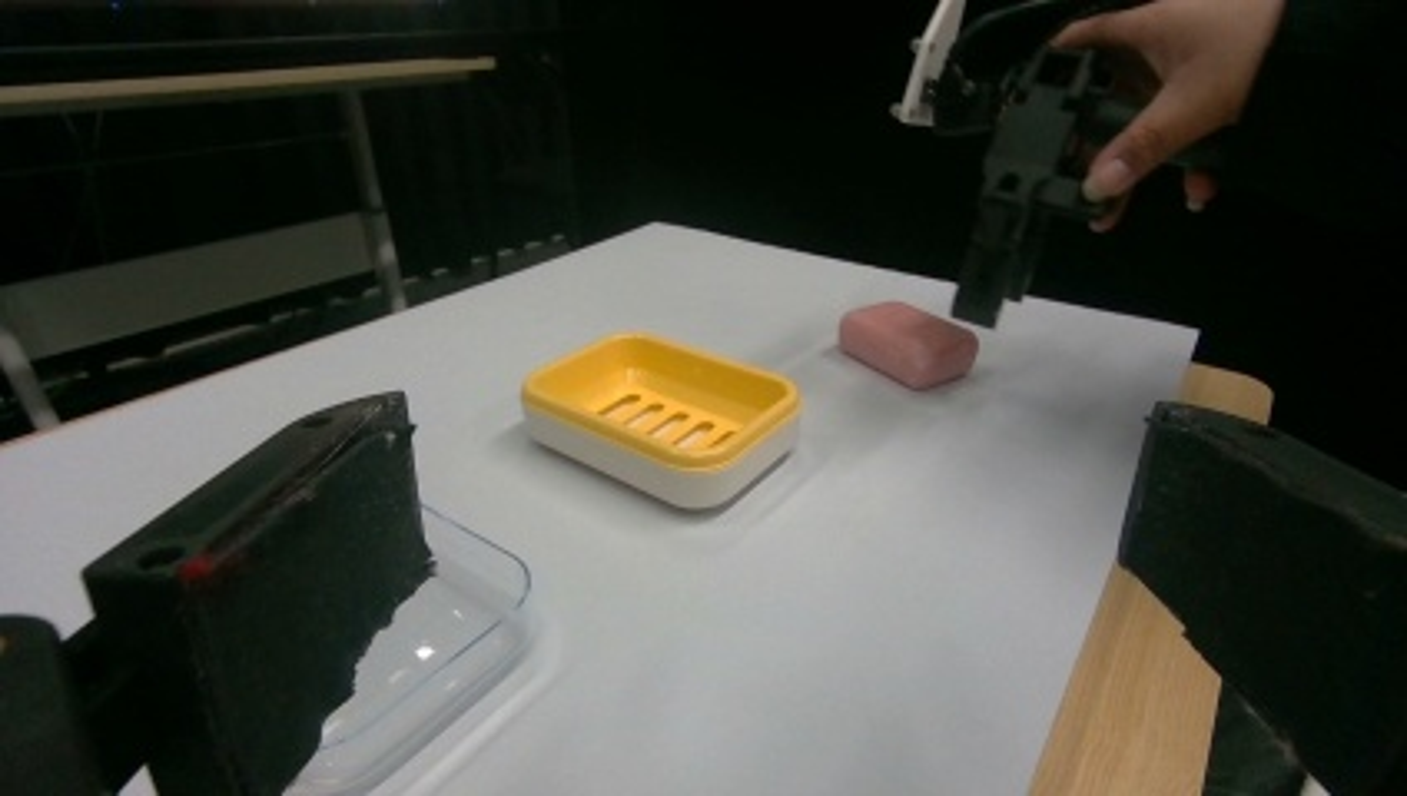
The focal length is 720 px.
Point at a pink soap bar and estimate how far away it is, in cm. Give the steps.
Pixel: (917, 346)
Opposite edges: (845, 320), (965, 368)
Size in the image = sqrt((965 - 845)^2 + (368 - 320)^2) = 129 px
Real size ≈ 8.0 cm
Depth = focal length * real size / size in the image = 720 * 8.0 / 129 = 44.7 cm
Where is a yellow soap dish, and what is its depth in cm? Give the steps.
Pixel: (662, 412)
Opposite edges: (531, 374), (779, 457)
Size in the image = sqrt((779 - 531)^2 + (457 - 374)^2) = 262 px
Real size ≈ 13.6 cm
Depth = focal length * real size / size in the image = 720 * 13.6 / 262 = 37.4 cm
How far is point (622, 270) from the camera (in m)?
0.643
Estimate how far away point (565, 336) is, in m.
0.516
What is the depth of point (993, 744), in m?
0.230
